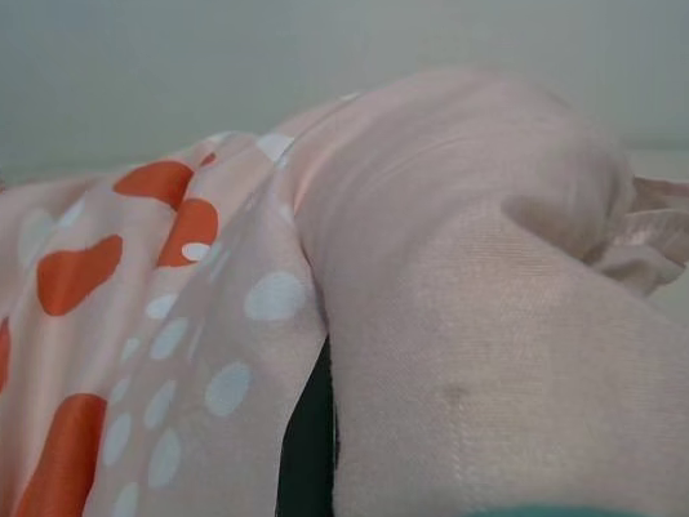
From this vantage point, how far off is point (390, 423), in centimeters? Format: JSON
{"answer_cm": 6}
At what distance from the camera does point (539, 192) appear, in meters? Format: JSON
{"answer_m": 0.09}
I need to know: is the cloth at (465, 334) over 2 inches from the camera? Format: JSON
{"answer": true}
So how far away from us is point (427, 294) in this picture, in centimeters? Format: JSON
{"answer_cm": 7}
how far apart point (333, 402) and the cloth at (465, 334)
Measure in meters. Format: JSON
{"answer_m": 0.02}
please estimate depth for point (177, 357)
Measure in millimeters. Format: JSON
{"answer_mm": 124}
